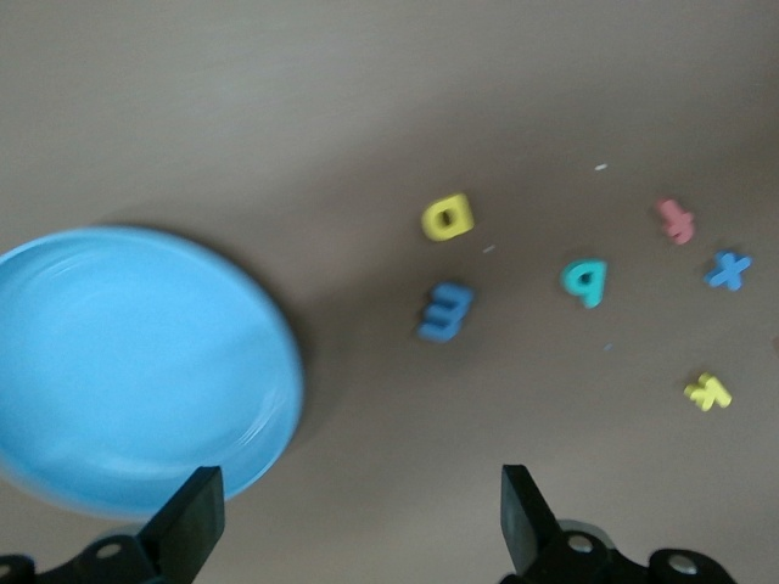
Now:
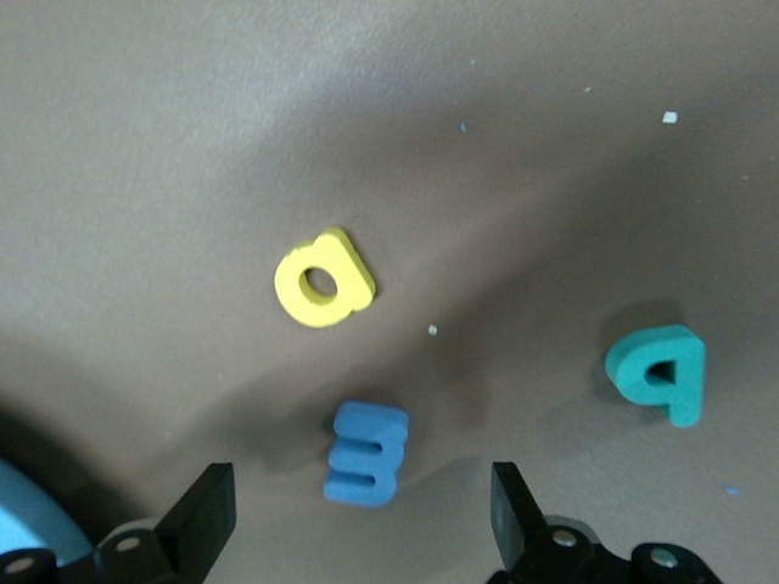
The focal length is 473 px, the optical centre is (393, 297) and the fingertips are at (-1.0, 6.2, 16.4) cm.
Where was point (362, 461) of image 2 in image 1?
[442, 314]
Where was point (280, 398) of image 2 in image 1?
[407, 277]
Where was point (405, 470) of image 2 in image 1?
[465, 319]
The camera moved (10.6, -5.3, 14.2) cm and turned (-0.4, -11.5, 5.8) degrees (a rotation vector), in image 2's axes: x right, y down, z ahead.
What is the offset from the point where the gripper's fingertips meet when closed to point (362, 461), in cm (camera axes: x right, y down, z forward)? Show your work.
Same point in image 1: (442, 314)
Lens distortion: small
With the camera's turn undone = (442, 314) rotated by (0.4, 11.5, -5.8) degrees = (543, 301)
Shift in x = 543 - 362 = 181 px
Pixels from centre = 543 - 393 = 150 px
Depth = (focal length · move right - pixels from centre · move ahead) / shift = (473 · 10.6 - 150 · 14.2) / 181 = (5013.8 - 2130) / 181 = 2883.8 / 181 = 15.9 cm
Right of the camera = (x - centre x) · depth / focal length = (362 - 393) · 15.9 / 473 = -1.0 cm
Down from the camera = (y - centre y) · depth / focal length = (461 - 297) · 15.9 / 473 = 5.5 cm
Offset = (right, down, depth) - fingertips = (-1.0, 5.5, 15.9) - (-1.0, 6.2, 16.4) = (0.0, -0.7, -0.5) cm
Would the fingertips close on that exact spot? yes
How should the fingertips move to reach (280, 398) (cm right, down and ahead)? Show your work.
Same point in image 1: (407, 277)
Lens distortion: small
With the camera's turn undone = (407, 277) rotated by (0.4, 11.5, -5.8) degrees = (501, 267)
Shift in x = 501 - 280 = 221 px
Pixels from centre = 501 - 393 = 108 px
Depth = (focal length · move right - pixels from centre · move ahead) / shift = (473 · 10.6 - 108 · 14.2) / 221 = (5013.8 - 1533.6) / 221 = 3480.2 / 221 = 15.7 cm
Right of the camera = (x - centre x) · depth / focal length = (280 - 393) · 15.7 / 473 = -3.8 cm
Down from the camera = (y - centre y) · depth / focal length = (398 - 297) · 15.7 / 473 = 3.4 cm
Offset = (right, down, depth) - fingertips = (-3.8, 3.4, 15.7) - (-1.0, 6.2, 16.4) = (-2.8, -2.8, -0.7) cm
Would the fingertips close on that exact spot? no
